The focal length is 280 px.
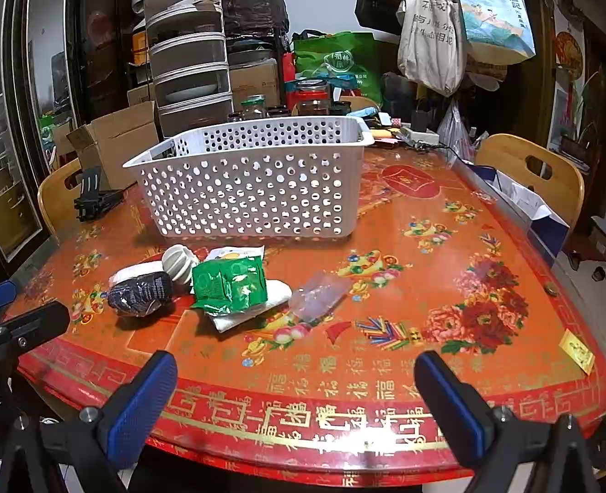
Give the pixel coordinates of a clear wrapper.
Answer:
(319,297)

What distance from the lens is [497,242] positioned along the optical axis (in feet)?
1.096

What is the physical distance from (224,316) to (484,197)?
1.636 ft

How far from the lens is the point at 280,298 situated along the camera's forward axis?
248 mm

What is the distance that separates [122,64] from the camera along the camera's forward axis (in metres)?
0.960

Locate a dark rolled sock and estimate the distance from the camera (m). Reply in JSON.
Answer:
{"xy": [141, 295], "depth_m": 0.230}

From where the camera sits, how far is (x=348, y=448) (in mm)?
150

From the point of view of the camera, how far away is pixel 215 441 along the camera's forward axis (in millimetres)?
156

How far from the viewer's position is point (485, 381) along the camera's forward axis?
17.5 centimetres

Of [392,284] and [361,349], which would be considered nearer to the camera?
[361,349]

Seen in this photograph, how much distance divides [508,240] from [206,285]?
407mm

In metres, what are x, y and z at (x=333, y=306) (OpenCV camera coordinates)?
(0.028, 0.055, 0.255)

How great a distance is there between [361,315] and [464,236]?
0.697ft

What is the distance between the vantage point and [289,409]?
177 mm

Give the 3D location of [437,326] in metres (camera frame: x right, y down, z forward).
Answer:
(0.124, 0.071, 0.229)

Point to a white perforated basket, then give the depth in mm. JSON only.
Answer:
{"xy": [252, 184], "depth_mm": 293}

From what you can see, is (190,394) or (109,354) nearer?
(190,394)

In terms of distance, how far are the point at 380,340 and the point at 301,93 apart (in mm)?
721

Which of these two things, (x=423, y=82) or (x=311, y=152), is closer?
(x=311, y=152)

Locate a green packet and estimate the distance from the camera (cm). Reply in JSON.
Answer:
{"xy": [230, 284], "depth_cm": 23.9}

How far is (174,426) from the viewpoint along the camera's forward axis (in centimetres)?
16.3

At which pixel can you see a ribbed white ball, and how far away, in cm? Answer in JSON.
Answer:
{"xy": [178, 262], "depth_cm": 26.3}
